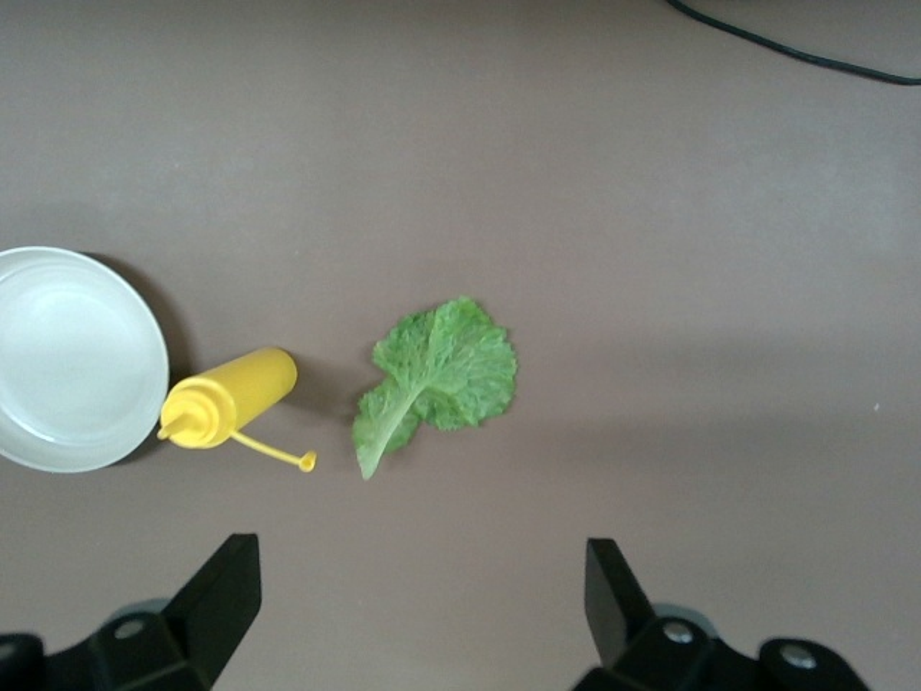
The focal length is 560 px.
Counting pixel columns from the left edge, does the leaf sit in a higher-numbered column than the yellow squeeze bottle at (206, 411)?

yes

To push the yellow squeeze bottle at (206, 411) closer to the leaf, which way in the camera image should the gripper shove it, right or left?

right

